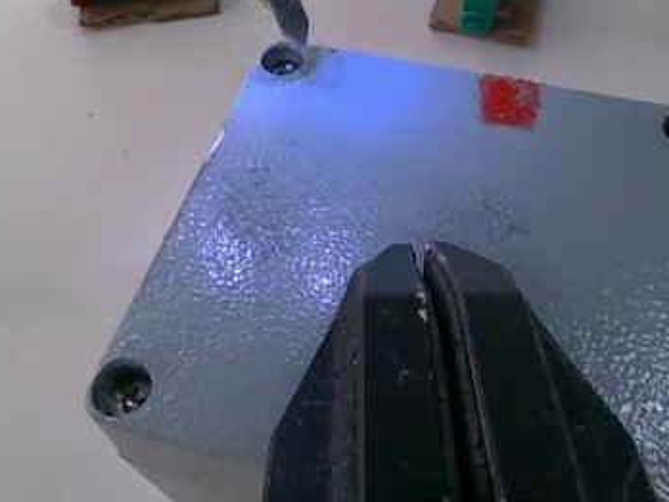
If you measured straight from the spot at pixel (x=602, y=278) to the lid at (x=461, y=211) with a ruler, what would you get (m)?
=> 0.020 m
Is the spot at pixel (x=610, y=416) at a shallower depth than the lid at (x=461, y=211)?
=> Yes
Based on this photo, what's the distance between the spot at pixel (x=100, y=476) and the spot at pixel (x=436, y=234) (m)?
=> 0.075 m
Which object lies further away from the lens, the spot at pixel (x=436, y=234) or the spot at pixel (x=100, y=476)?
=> The spot at pixel (x=100, y=476)
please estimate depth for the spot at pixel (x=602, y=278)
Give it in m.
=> 0.091 m
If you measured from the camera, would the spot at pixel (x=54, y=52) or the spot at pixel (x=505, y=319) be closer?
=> The spot at pixel (x=505, y=319)
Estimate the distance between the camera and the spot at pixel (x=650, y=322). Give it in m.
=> 0.088 m
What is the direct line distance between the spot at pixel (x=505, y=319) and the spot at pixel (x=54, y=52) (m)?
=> 0.153 m
